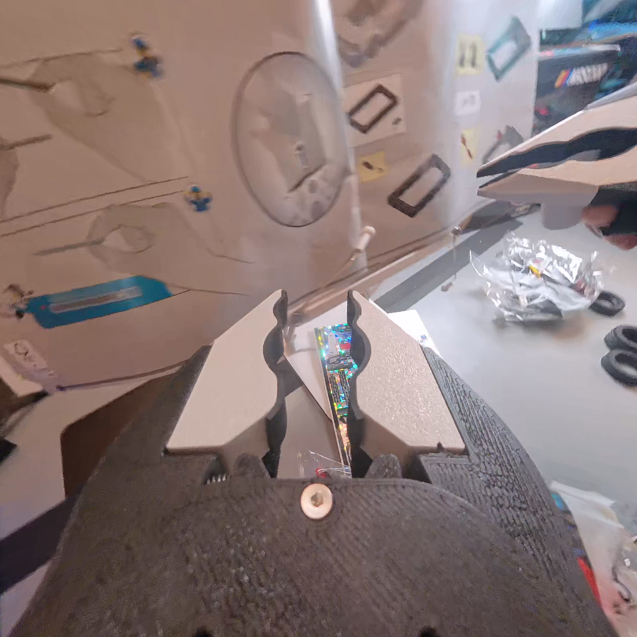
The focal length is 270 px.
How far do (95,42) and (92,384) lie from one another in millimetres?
164

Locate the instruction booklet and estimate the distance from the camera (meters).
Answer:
(172, 155), 0.120 meters

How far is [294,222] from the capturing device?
164 millimetres

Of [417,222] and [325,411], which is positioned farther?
[325,411]

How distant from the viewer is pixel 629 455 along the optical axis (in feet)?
0.894

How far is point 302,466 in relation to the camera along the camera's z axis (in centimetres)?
28.3

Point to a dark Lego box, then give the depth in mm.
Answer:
(586, 79), 410 mm

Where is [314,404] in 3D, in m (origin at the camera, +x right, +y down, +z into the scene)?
(-0.005, 0.105, 0.328)

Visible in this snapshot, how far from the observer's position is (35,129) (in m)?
0.103

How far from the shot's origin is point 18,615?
0.728ft

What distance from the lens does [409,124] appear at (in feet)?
0.691

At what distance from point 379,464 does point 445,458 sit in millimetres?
16

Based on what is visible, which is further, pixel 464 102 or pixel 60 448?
pixel 60 448

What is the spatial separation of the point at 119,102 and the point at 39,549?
380mm

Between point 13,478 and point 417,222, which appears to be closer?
point 417,222

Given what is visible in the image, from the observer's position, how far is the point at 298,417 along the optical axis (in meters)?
0.319

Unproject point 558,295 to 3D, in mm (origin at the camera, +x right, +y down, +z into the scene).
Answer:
(334, -32, 373)

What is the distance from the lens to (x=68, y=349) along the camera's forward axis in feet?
0.484

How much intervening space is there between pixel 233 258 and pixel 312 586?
14.1 cm
